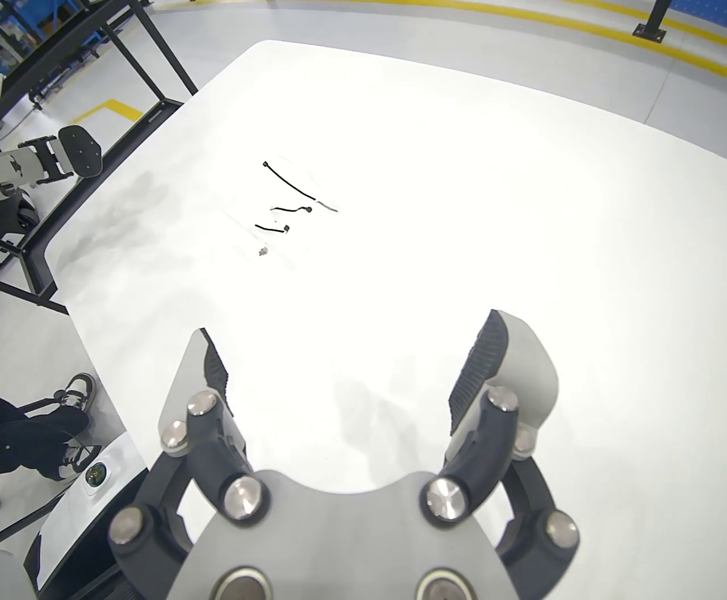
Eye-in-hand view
- Is point (416, 73) less than 80cm from the camera?
1: No 2: Yes
- 2
- Which has the larger depth value, point (425, 284) or point (482, 30)?
1: point (425, 284) 2: point (482, 30)
- 2
- Depth reading at point (321, 337)?
1: 13.1cm 2: 3.4cm 3: 25.9cm 4: 6.6cm
- 3
- For my depth test, please say which of point (530, 45) and point (558, 299) is the farther object.
1: point (530, 45) 2: point (558, 299)
- 1
- How far from the camera would you say point (459, 281) is?
1: 14.2cm 2: 25.1cm 3: 44.3cm 4: 78.5cm
- 2
- How far from point (482, 30) is point (416, 73)?
1: 185.1cm 2: 63.8cm 3: 108.7cm
- 1
